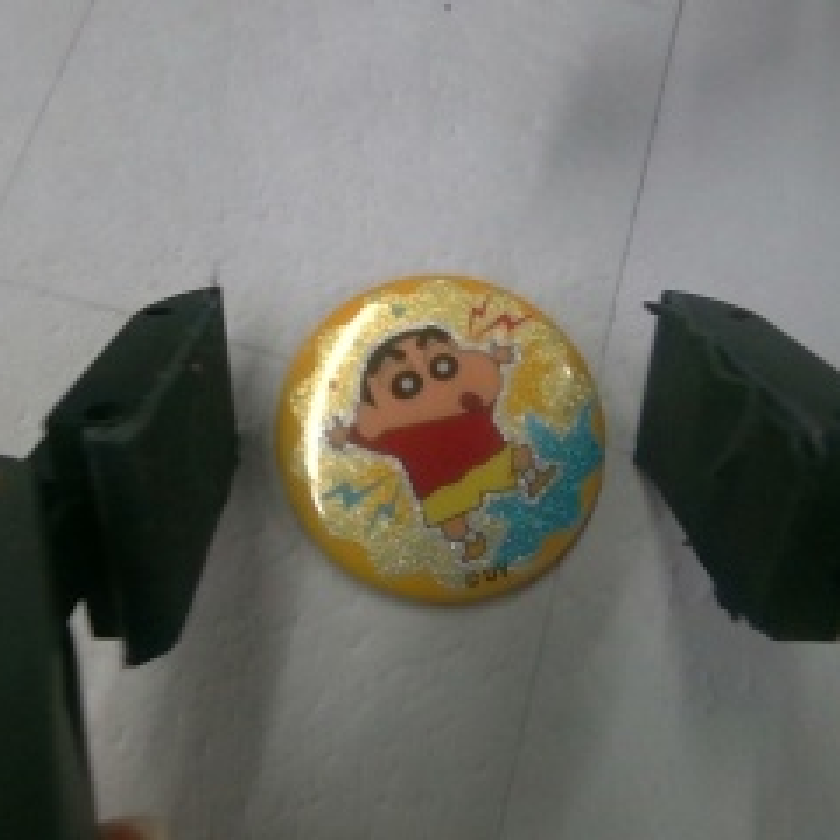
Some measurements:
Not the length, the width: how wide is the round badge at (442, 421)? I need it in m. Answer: That'd be about 0.043 meters.
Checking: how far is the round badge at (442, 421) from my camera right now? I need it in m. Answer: Depth: 0.100 meters.
